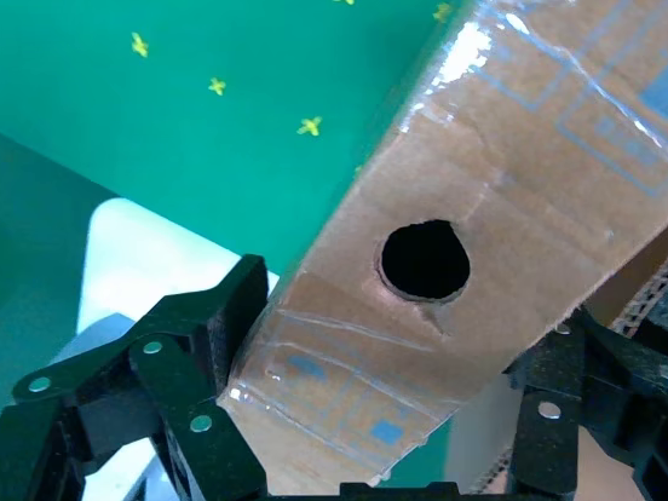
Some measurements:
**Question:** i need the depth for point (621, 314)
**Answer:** 5.6in.

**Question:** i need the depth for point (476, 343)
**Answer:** 4.2in.

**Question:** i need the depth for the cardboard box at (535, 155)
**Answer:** 3.3in.

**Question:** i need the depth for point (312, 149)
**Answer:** 13.4in.

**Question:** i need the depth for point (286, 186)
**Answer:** 14.1in.

